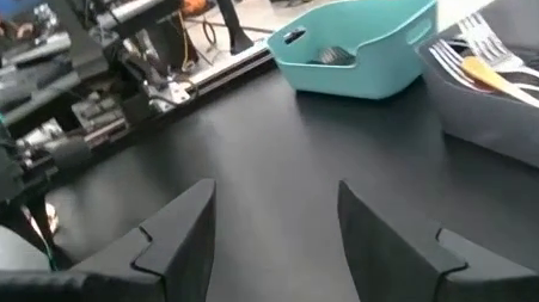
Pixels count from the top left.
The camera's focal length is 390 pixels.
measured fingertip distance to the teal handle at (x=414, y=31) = 15 inches
